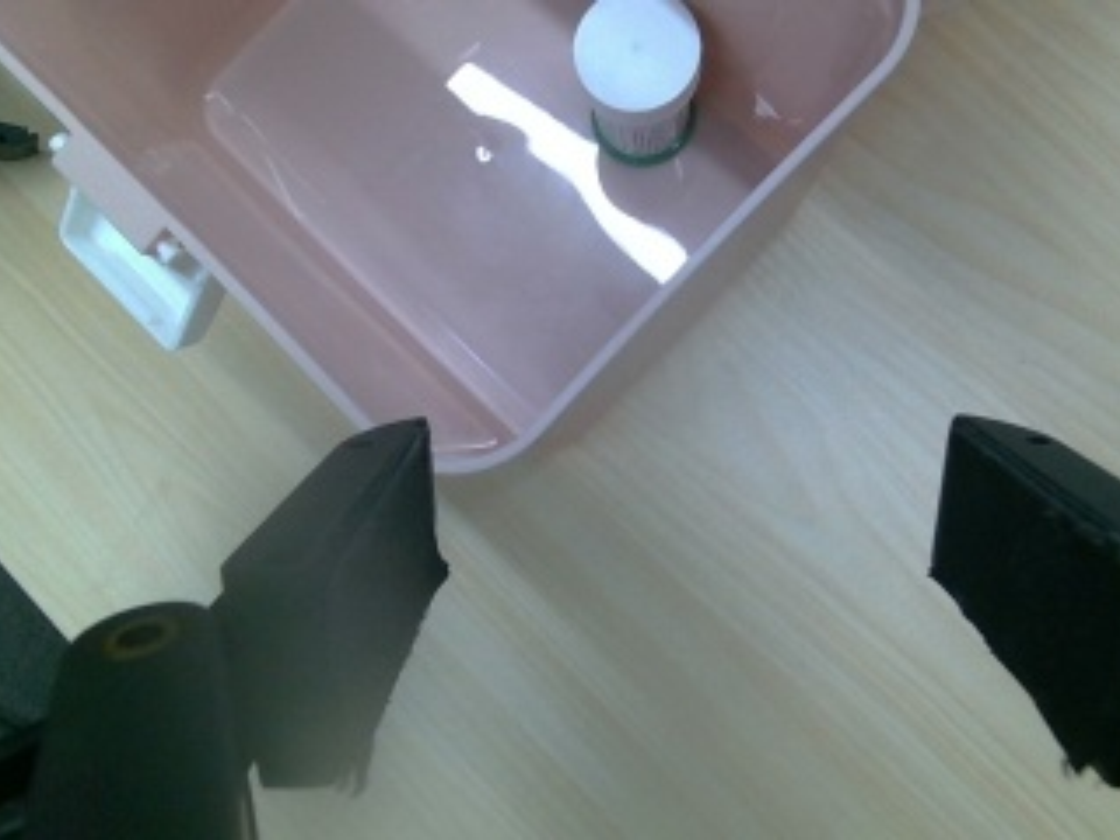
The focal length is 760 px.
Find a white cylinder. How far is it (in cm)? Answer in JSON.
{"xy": [638, 43], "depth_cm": 23.6}
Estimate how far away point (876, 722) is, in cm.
27.9
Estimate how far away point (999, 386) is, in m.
0.282
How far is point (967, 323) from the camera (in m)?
0.283
